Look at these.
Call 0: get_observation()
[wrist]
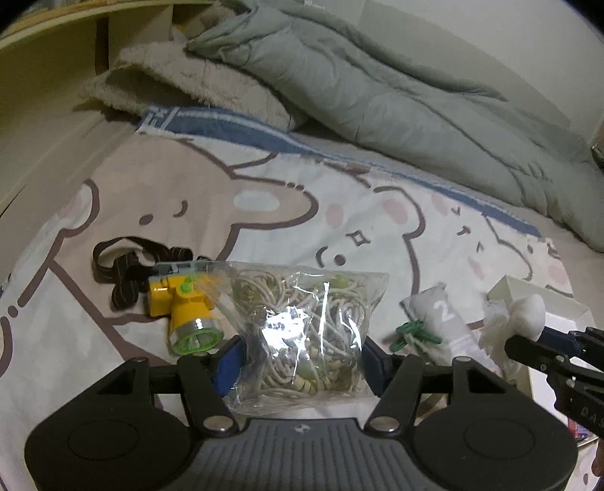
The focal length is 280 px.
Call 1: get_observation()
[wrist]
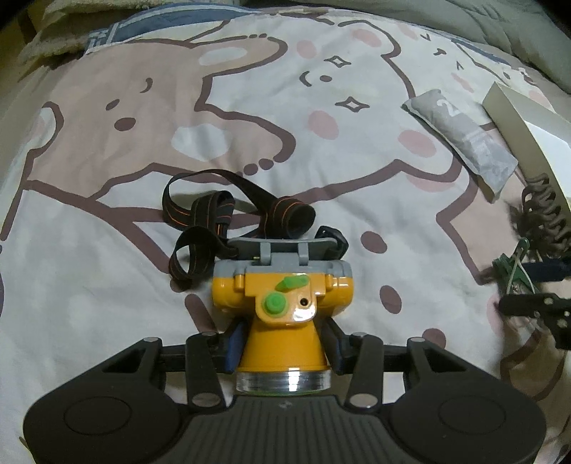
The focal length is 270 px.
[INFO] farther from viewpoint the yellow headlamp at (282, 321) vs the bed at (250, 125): The bed
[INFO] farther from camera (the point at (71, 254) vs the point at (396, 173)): The point at (396, 173)
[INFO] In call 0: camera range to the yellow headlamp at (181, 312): 23.3 cm
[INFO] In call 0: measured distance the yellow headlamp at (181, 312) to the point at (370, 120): 56.4 cm
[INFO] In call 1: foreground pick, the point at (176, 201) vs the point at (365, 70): The point at (176, 201)
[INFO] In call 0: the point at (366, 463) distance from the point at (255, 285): 11.5 cm
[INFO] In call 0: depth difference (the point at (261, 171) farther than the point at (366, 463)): 38.1 cm
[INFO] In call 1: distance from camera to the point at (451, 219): 19.5 cm
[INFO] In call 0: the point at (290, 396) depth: 12.9 cm
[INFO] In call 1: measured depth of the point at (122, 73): 24.8 cm
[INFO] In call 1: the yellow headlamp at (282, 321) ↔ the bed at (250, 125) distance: 19.9 cm
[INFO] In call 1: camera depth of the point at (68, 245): 16.0 cm
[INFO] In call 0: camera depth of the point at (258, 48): 41.2 cm
